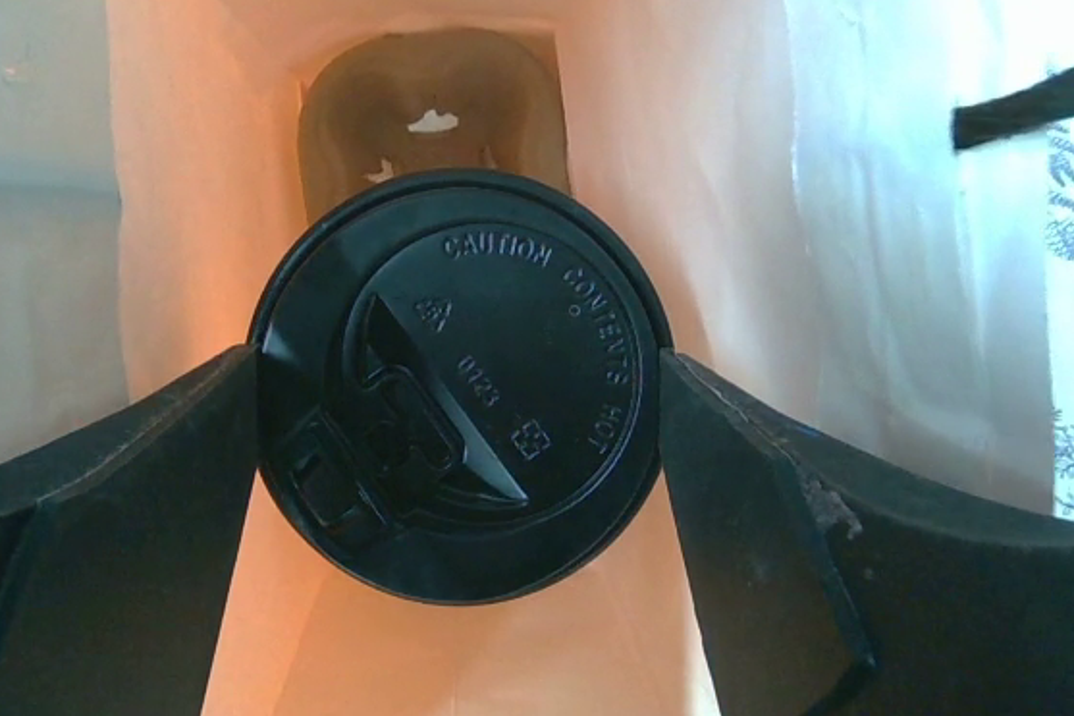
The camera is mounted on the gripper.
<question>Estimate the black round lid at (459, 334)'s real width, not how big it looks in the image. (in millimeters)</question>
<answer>For the black round lid at (459, 334), the width is 75 mm.</answer>
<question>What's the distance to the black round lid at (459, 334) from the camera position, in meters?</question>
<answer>From the viewpoint of this photo, the black round lid at (459, 334) is 0.144 m away.</answer>
